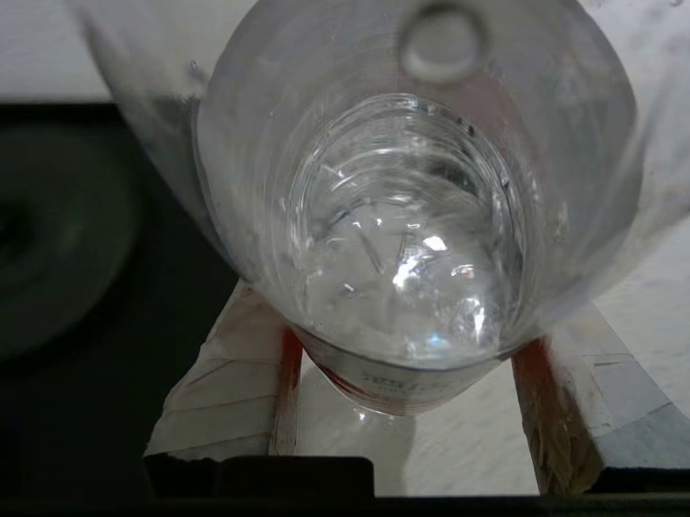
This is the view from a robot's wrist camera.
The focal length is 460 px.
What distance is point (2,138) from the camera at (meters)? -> Roughly 0.272 m from the viewpoint.
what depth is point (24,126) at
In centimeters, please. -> Close to 27.5 cm.
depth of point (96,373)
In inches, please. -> It's about 9.5 in away.
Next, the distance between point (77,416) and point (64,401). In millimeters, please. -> approx 11 mm
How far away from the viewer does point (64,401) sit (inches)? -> The camera is 9.3 in from point (64,401).
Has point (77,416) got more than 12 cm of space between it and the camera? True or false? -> true
